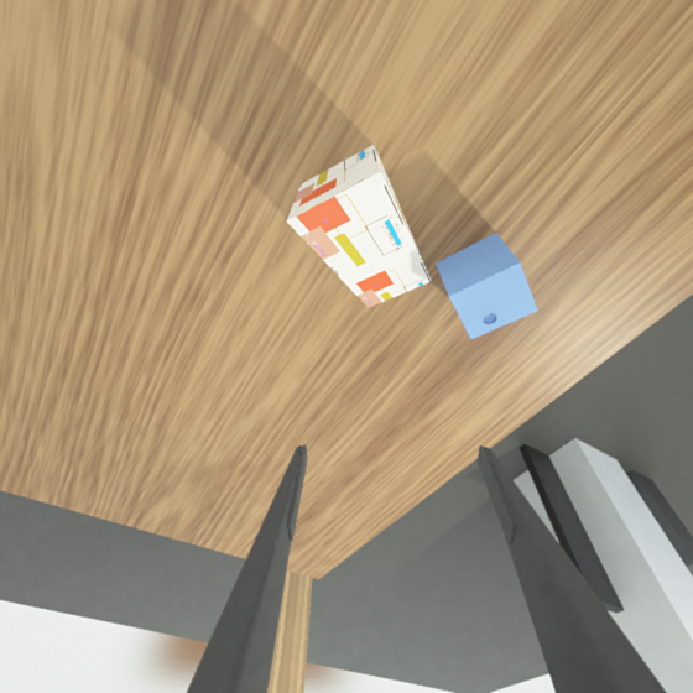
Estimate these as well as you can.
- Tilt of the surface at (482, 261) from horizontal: 90 degrees
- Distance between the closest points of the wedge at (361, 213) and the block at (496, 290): 1 centimeter
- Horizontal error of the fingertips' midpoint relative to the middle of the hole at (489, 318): 14 centimeters
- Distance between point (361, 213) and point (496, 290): 14 centimeters
